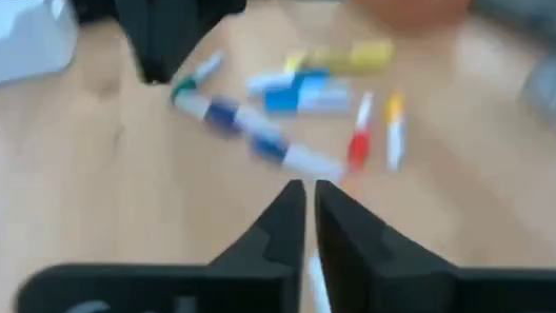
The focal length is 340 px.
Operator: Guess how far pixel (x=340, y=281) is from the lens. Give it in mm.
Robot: 78 millimeters
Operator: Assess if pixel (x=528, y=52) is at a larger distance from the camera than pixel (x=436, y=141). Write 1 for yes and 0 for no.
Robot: 1
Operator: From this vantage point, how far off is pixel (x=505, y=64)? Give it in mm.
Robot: 384 millimeters
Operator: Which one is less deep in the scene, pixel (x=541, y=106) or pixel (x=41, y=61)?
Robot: pixel (x=541, y=106)
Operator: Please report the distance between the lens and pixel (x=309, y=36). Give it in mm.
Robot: 453 millimeters
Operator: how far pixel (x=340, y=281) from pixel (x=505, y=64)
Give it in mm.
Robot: 415 millimeters
